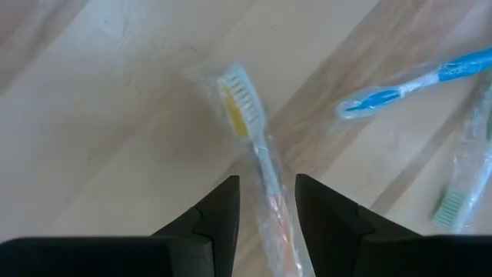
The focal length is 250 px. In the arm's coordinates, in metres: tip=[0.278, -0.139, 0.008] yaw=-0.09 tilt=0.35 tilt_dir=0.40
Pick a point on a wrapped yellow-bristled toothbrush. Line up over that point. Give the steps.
Wrapped yellow-bristled toothbrush: at (246, 124)
Where the gripper would land: (255, 170)
Offset right in the picture: about -0.006 m
Offset up in the picture: about 0.026 m
Picture right, in the arm's axes = (cos(yaw), sin(yaw)) = (cos(-0.09), sin(-0.09)) = (0.996, -0.090)
Picture up, in the arm's axes = (-sin(yaw), cos(yaw)) = (0.090, 0.996)
Move = offset right * picture right + offset up * picture up = -0.006 * (0.996, -0.090) + 0.026 * (0.090, 0.996) = (-0.004, 0.026) m
New position = tip + move = (0.278, -0.139) + (-0.004, 0.026) = (0.274, -0.113) m
Length of the move = sqrt((-0.004)^2 + 0.026^2) = 0.026 m
Lined up to begin with (within 0.02 m)? 0.026 >= 0.02, so no
